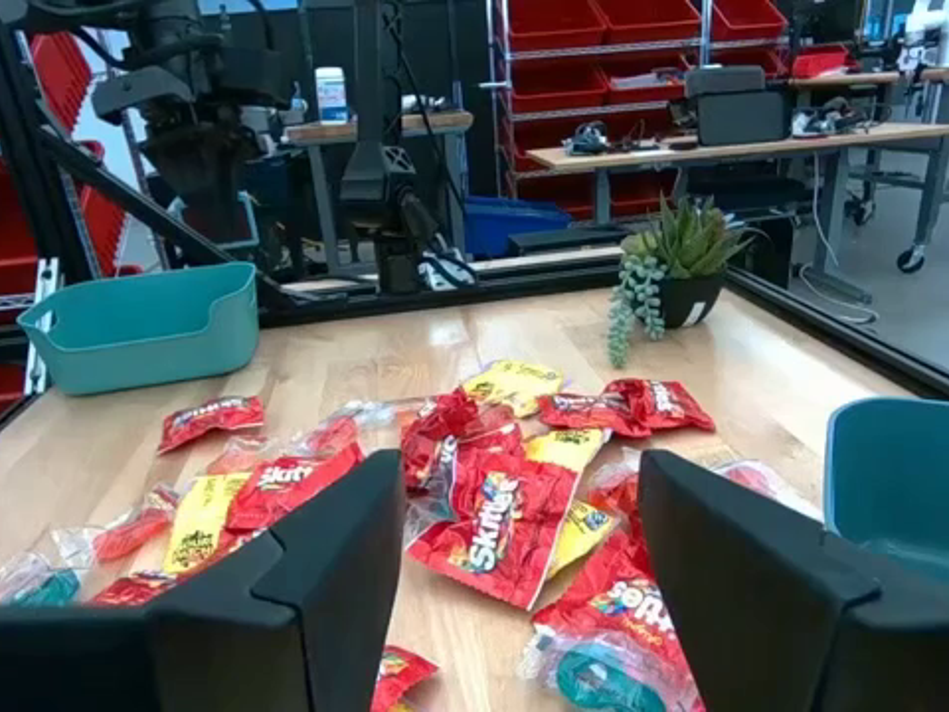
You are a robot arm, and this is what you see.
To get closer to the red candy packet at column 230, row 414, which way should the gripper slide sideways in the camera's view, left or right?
Left
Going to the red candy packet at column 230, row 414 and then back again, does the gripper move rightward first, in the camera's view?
No
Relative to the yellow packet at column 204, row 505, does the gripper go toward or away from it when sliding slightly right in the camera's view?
Away from
